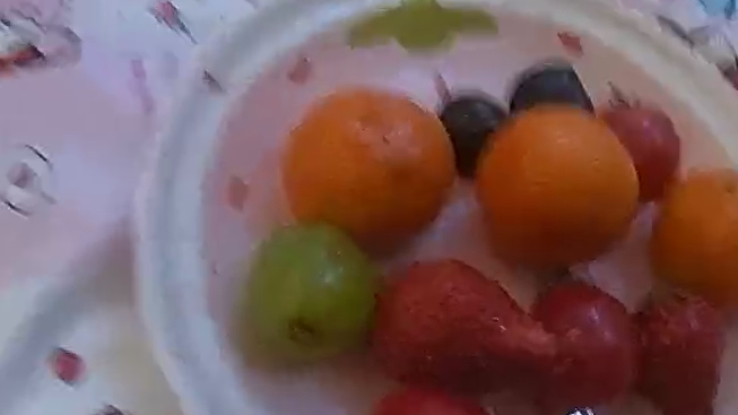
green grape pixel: (309,293)
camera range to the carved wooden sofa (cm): not found
